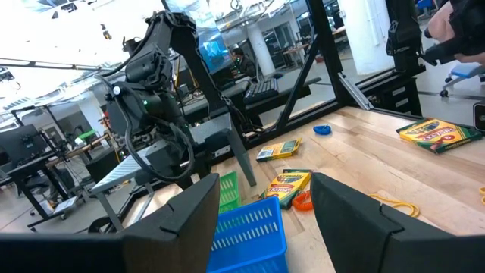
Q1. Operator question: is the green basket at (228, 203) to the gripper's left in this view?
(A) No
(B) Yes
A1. B

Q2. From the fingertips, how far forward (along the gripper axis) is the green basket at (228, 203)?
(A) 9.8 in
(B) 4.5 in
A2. A

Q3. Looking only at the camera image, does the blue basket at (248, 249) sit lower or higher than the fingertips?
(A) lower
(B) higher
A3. A

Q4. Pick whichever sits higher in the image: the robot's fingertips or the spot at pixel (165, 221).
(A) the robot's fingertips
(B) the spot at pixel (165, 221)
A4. A

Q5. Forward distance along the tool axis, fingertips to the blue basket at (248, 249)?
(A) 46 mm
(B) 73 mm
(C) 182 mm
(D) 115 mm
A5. C

